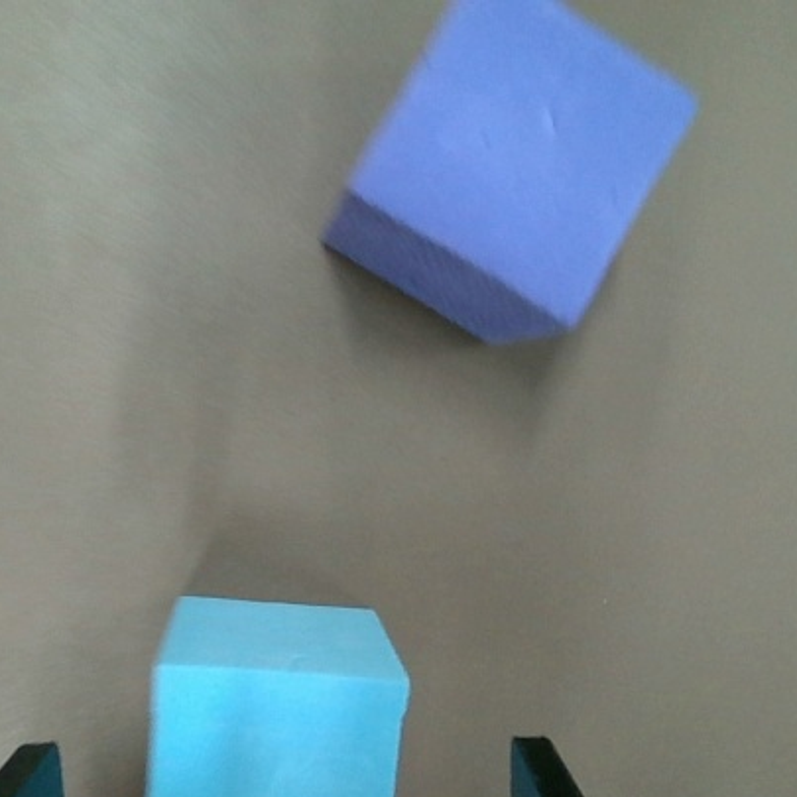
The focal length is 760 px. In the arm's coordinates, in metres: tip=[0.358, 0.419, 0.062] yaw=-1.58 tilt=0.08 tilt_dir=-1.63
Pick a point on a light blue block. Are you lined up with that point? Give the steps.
Light blue block: at (278, 697)
Where the gripper would land: (286, 734)
Offset right in the image ≈ -0.002 m
Offset up in the image ≈ 0.009 m
Image right, in the arm's axes = (cos(yaw), sin(yaw)) = (cos(-1.58), sin(-1.58)) = (-0.009, -1.000)
Image up, in the arm's axes = (-sin(yaw), cos(yaw)) = (1.000, -0.009)
Move = offset right × image right + offset up × image up = -0.002 × (-0.009, -1.000) + 0.009 × (1.000, -0.009) = (0.009, 0.002) m
Goal = tip + move = (0.358, 0.419) + (0.009, 0.002) = (0.367, 0.421) m
Distance to move = √(0.009² + 0.002²) = 0.009 m
Lined up (within 0.02 m)? 0.009 < 0.02, so yes
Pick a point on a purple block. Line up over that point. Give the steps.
Purple block: at (526, 138)
Where the gripper would land: (286, 734)
Offset right in the image ≈ 0.056 m
Offset up in the image ≈ 0.134 m
Image right, in the arm's axes = (cos(yaw), sin(yaw)) = (cos(-1.58), sin(-1.58)) = (-0.009, -1.000)
Image up, in the arm's axes = (-sin(yaw), cos(yaw)) = (1.000, -0.009)
Move = offset right × image right + offset up × image up = 0.056 × (-0.009, -1.000) + 0.134 × (1.000, -0.009) = (0.133, -0.057) m
Goal = tip + move = (0.358, 0.419) + (0.133, -0.057) = (0.491, 0.362) m
Distance to move = √(0.133² + (-0.057)²) = 0.145 m
Lined up already (within 0.02 m)? 0.145 ≥ 0.02, so no
